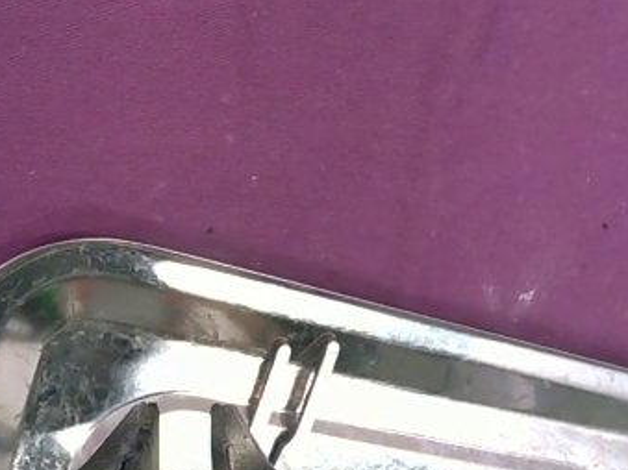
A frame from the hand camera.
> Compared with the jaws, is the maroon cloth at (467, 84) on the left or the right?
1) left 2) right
2) right
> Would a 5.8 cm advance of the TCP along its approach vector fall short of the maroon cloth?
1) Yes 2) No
1) Yes
